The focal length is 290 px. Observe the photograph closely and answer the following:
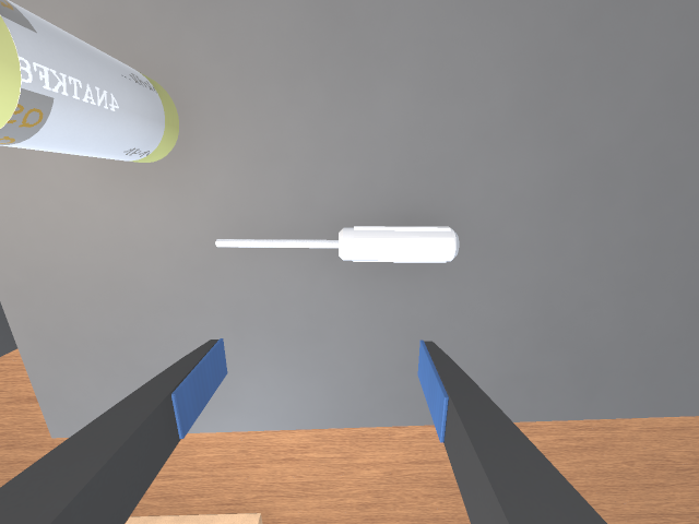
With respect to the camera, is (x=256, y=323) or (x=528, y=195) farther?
(x=256, y=323)

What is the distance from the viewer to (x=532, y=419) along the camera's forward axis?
0.243 meters

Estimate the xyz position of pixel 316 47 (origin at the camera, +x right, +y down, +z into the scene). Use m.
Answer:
(-0.021, -0.132, 0.177)

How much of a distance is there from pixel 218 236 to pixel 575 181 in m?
0.251

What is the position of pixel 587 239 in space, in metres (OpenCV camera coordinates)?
(0.170, -0.016, 0.205)

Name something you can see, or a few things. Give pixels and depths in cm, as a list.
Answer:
- screwdriver (374, 243): 18.3 cm

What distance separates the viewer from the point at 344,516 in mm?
1115

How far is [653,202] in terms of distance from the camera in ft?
0.650

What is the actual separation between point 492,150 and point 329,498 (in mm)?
1340

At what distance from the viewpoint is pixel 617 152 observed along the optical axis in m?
0.190

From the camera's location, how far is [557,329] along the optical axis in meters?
0.222

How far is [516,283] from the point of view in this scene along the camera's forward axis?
213 mm

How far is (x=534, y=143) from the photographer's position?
0.189 meters

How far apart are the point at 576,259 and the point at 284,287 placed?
0.706ft

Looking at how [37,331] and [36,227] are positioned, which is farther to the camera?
[37,331]

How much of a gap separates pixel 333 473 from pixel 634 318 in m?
1.155

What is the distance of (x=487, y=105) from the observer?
18.4cm

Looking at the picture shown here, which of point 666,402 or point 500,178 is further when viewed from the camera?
point 666,402
